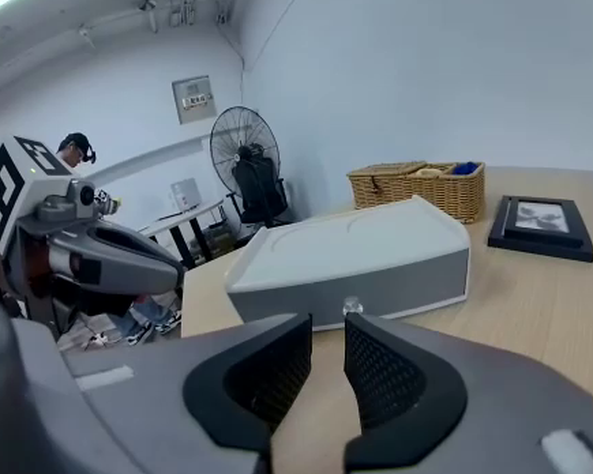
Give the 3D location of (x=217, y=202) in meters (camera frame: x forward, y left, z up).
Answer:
(1.611, 0.634, 0.267)

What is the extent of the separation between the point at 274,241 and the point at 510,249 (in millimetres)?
336

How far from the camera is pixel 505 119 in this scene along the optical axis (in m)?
0.416

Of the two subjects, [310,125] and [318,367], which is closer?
[318,367]

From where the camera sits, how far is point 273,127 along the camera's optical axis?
2.025 meters

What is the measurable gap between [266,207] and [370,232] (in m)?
1.915

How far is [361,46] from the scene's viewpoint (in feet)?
2.527

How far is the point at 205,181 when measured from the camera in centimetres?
240.9

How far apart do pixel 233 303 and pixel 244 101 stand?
112.96 inches

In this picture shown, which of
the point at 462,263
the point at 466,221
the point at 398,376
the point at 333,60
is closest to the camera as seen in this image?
the point at 398,376

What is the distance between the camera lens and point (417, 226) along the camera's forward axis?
200mm

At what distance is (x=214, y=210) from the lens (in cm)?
251.7

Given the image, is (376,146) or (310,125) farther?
(310,125)

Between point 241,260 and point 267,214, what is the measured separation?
1.907 metres

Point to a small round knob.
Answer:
[353, 308]

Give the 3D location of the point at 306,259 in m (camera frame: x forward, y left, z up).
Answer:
(0.222, -0.010, -0.024)

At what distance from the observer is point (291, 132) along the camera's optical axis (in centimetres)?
177.1

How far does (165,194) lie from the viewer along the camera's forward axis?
7.400ft
